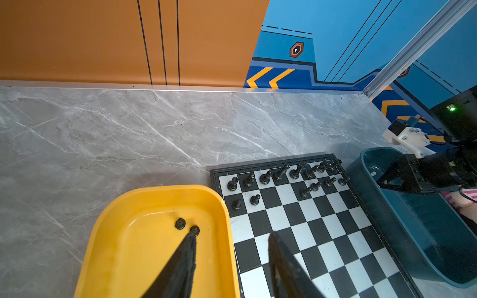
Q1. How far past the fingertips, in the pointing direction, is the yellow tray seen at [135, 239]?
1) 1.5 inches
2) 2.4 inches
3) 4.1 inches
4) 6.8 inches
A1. 3) 4.1 inches

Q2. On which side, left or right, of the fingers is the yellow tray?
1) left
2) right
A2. 1) left

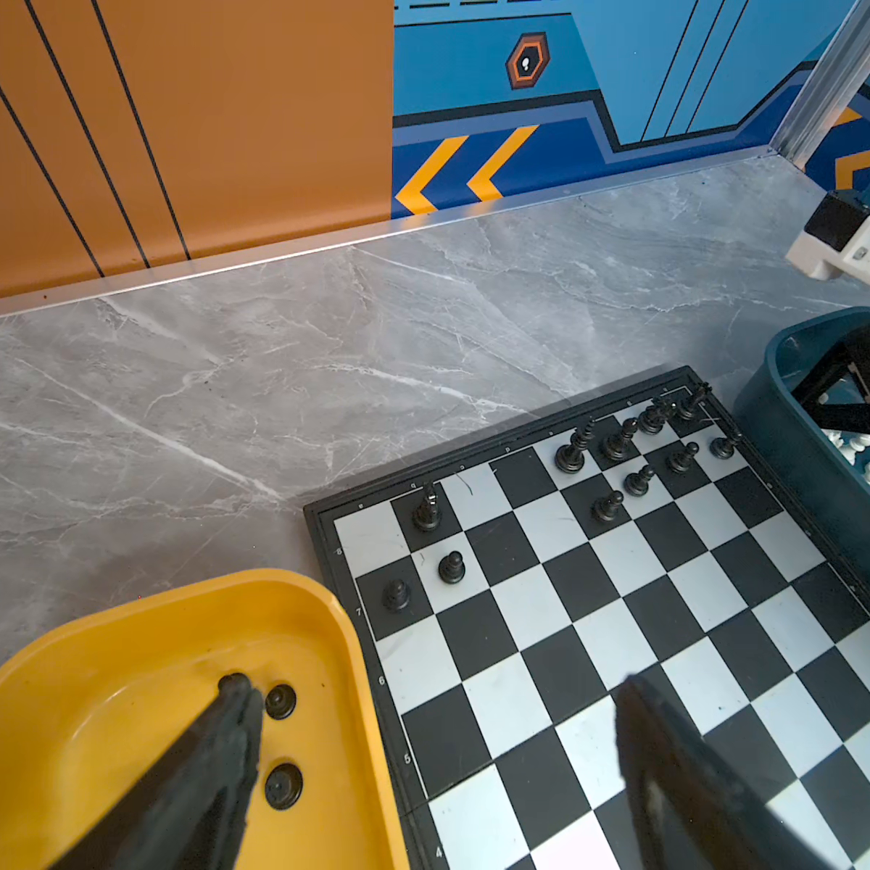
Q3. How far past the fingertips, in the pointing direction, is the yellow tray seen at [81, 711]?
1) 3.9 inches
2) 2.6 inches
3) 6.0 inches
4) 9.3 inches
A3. 1) 3.9 inches

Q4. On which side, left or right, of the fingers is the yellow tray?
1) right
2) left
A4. 2) left

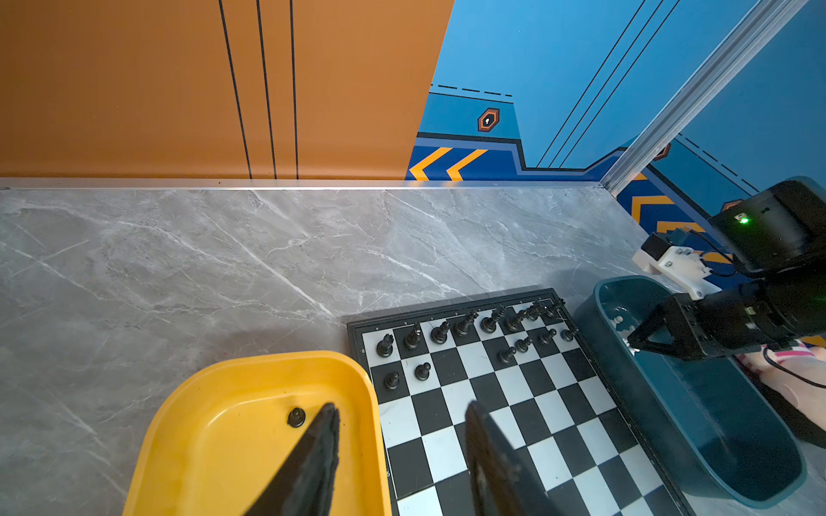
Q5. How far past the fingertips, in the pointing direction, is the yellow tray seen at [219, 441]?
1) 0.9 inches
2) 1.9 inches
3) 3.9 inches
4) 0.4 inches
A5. 3) 3.9 inches

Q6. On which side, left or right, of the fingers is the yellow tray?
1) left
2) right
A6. 1) left

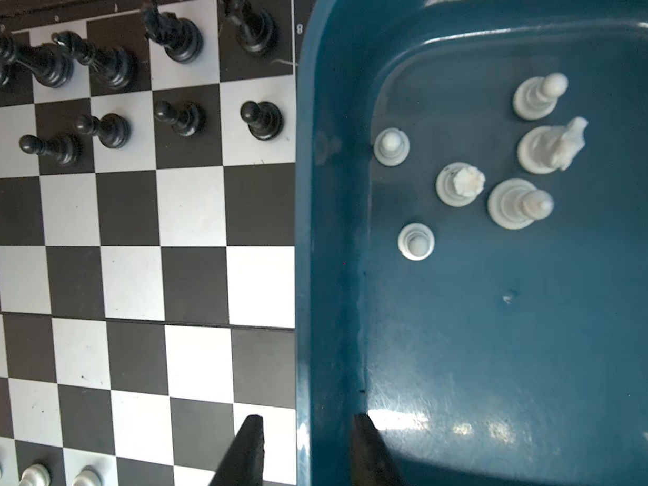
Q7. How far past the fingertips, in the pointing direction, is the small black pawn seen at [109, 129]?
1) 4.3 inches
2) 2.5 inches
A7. 1) 4.3 inches

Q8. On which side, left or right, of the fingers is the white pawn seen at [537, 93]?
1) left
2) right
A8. 2) right

